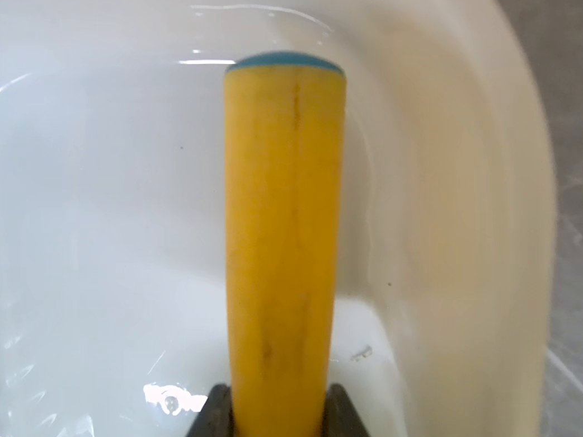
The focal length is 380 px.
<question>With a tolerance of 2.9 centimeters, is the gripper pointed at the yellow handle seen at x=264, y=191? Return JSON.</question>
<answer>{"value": false}</answer>
